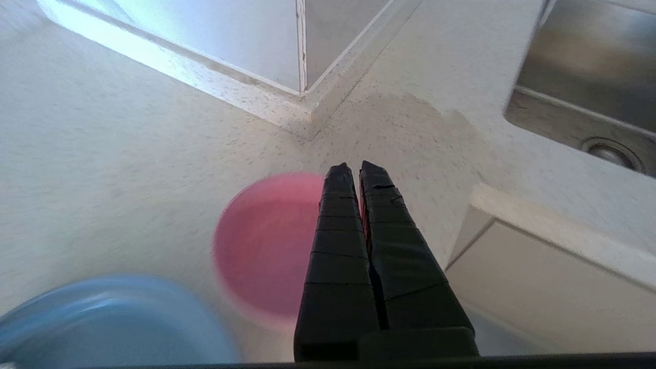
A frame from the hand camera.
Measured in 3D, the distance from point (289, 99) to point (45, 319) is 10.6 inches.
The camera sees point (45, 319) at a depth of 9.5 inches.
The estimated depth of point (289, 99) from the camera is 13.4 inches.
